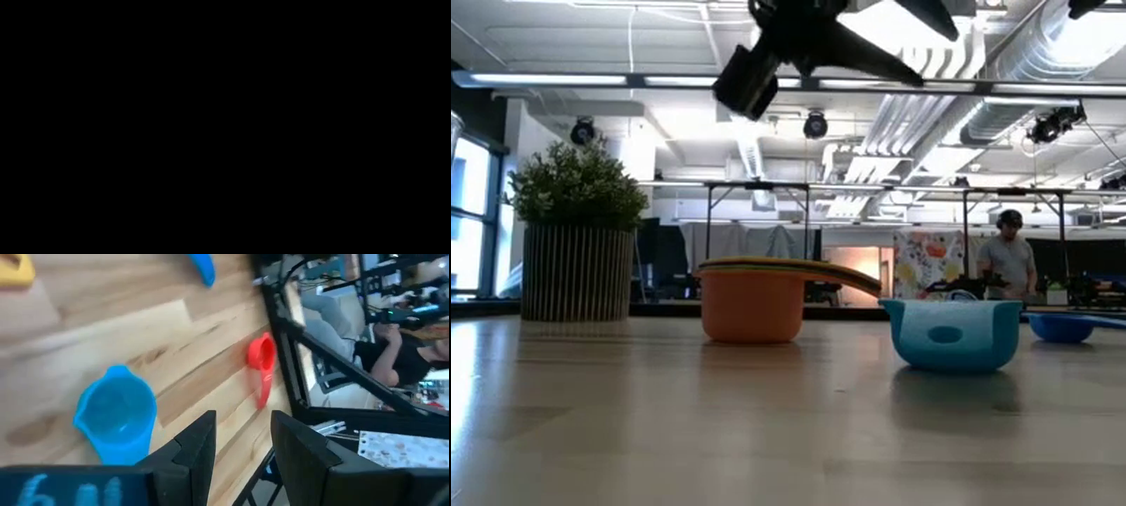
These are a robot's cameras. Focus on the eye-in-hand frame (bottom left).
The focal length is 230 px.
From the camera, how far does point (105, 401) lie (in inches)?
8.07

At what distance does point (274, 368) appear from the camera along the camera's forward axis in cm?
48.3

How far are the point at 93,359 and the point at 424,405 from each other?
0.50 metres

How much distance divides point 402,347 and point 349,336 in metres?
0.37

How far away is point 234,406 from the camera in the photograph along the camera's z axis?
14.80 inches

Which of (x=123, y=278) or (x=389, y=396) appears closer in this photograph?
(x=123, y=278)

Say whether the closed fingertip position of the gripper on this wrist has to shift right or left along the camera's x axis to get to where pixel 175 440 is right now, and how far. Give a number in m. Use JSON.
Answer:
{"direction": "left", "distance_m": 0.026}

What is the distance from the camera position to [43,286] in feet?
0.61

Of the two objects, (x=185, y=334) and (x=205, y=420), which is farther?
(x=185, y=334)

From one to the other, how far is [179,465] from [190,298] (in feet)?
0.94

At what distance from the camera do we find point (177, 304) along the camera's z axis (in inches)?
11.42

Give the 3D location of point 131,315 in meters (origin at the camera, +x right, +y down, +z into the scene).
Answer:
(-0.102, -0.071, 0.242)

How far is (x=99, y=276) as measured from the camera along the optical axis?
21.9 centimetres

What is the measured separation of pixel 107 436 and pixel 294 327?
38.1cm

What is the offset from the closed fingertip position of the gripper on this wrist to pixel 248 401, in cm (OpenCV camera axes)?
(2.9, 1.7, 29.7)

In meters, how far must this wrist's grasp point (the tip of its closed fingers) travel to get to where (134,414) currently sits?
0.15

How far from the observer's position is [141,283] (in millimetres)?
252

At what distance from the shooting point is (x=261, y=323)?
17.62 inches

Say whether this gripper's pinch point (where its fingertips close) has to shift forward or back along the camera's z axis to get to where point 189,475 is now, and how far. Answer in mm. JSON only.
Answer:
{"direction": "back", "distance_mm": 53}

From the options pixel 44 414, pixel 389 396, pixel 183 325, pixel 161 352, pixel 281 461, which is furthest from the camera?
pixel 389 396

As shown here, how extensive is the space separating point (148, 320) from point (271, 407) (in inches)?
11.96

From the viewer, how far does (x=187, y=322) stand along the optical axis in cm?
30.2

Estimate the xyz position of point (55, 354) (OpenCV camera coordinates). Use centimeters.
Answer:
(-14.5, -2.3, 19.1)

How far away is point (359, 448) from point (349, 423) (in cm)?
278.1

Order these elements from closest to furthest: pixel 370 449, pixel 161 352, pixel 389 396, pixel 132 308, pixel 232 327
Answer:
pixel 132 308 → pixel 161 352 → pixel 232 327 → pixel 389 396 → pixel 370 449

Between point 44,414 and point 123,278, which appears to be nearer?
point 44,414

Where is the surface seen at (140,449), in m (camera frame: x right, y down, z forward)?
(-0.080, 0.064, 0.213)
